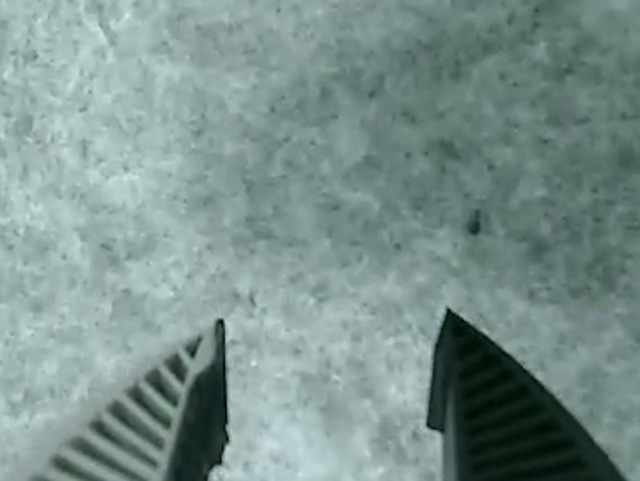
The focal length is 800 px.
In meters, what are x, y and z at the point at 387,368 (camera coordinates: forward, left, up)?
(0.145, -0.012, -0.023)

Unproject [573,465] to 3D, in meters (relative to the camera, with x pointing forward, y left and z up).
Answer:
(0.092, -0.029, -0.026)

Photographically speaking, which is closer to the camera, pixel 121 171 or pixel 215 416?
pixel 215 416

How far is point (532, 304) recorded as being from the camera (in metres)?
0.139

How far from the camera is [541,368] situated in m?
0.141

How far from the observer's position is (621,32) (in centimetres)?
13.0

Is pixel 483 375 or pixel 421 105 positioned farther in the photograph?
pixel 421 105

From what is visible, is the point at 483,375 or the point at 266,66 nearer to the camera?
the point at 483,375

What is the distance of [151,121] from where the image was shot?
14.3 cm

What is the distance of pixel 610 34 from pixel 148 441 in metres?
0.095

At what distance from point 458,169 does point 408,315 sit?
1.07 inches

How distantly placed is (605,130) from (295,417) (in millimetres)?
74

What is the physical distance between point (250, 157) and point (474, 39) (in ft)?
0.142

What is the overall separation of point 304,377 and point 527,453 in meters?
0.059

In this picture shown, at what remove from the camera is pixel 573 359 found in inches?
5.51

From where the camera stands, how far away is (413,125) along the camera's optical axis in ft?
0.449

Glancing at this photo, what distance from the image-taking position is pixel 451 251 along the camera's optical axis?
0.140 metres

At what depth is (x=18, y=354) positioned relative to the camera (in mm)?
154

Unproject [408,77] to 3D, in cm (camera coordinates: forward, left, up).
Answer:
(13.6, -1.5, 2.8)

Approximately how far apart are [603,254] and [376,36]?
0.175ft

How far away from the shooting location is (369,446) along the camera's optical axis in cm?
14.8
